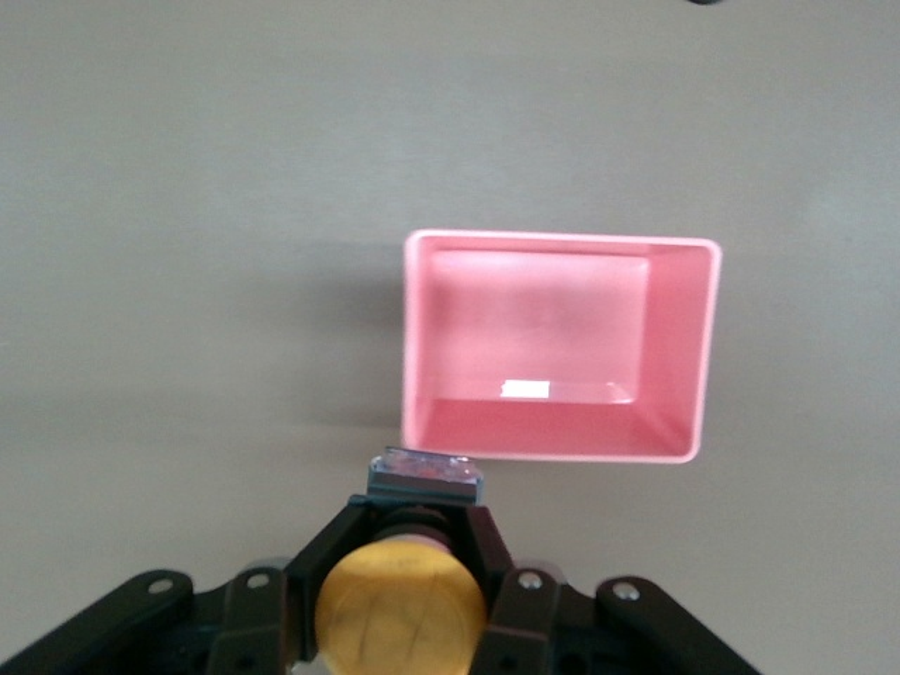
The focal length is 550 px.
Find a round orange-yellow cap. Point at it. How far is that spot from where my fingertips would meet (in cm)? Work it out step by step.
Where the fingertips would meet: pixel (417, 537), depth ≈ 16.4 cm
Round orange-yellow cap: pixel (401, 606), depth ≈ 11.7 cm
Forward = object depth − fingertip depth = 11.7 − 16.4 = -4.7 cm
Right of the fingertips ≈ 0.0 cm
Down from the fingertips ≈ -0.2 cm
Straight-line distance = √(forward² + right² + down²) = √((-4.7)² + 0.0² + (-0.2)²) = 4.7 cm
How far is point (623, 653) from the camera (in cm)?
9.7
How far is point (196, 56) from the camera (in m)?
0.301
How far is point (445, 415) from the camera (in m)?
0.312
